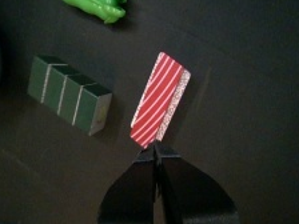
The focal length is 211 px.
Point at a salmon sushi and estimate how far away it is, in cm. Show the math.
Pixel: (159, 98)
Opposite edges: (142, 95), (175, 109)
Size in the image = sqrt((175 - 142)^2 + (109 - 95)^2) = 36 px
Physical size ≈ 3.6 cm
Distance = focal length * physical size / size in the image = 211 * 3.6 / 36 = 21.1 cm
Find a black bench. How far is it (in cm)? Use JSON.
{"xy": [247, 39], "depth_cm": 20.9}
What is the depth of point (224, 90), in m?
0.221
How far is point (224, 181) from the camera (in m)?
0.232
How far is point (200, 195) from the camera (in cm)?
8.0
